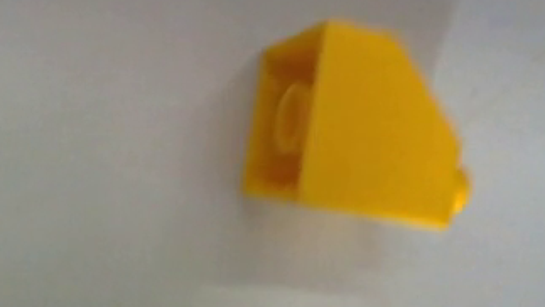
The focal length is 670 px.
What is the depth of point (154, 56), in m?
0.134
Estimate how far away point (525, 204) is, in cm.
15.4
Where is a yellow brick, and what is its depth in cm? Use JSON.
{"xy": [353, 125], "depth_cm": 11.1}
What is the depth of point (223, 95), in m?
0.137
